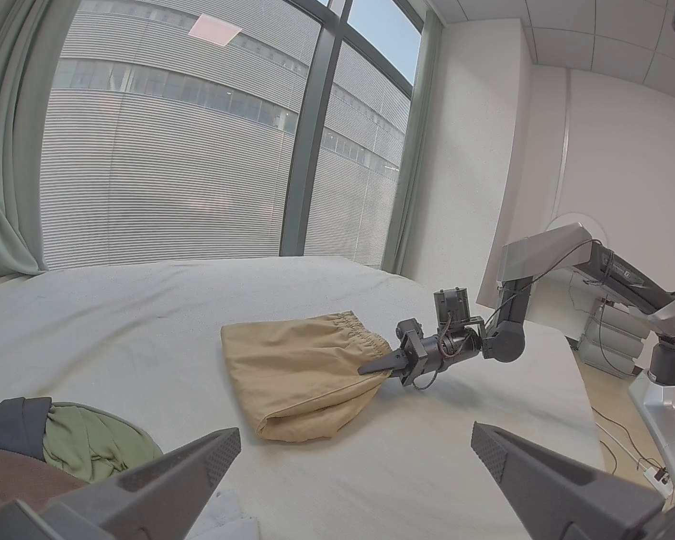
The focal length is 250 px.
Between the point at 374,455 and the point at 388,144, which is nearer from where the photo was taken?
the point at 374,455

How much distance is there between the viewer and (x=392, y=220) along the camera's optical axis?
2091 millimetres

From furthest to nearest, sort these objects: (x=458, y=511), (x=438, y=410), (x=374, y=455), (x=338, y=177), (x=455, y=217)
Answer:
(x=455, y=217), (x=338, y=177), (x=438, y=410), (x=374, y=455), (x=458, y=511)

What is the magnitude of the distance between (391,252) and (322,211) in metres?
0.760

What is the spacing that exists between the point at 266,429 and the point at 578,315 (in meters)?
2.907

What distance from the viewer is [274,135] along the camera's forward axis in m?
1.352

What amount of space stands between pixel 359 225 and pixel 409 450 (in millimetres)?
1802

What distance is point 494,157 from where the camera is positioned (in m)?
1.706

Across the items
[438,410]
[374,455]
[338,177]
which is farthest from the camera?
[338,177]

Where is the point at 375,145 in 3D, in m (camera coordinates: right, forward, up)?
(0.284, 1.865, 0.984)

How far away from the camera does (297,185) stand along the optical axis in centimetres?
148.3

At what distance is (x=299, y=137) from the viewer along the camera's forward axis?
1.447 m

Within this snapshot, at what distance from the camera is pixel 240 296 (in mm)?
691

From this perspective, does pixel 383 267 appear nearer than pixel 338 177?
No

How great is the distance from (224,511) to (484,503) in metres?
0.270

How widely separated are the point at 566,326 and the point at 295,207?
2.712 meters

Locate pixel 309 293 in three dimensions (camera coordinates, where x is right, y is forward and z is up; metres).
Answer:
(-0.096, 0.825, -0.076)

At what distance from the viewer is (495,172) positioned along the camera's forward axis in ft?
5.623

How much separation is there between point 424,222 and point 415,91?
1.177 meters

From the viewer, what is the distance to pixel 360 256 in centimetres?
205.4

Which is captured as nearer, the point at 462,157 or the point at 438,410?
the point at 438,410

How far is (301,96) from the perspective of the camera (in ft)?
4.602

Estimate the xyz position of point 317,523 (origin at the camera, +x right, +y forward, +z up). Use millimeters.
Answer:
(-22, 151, -224)
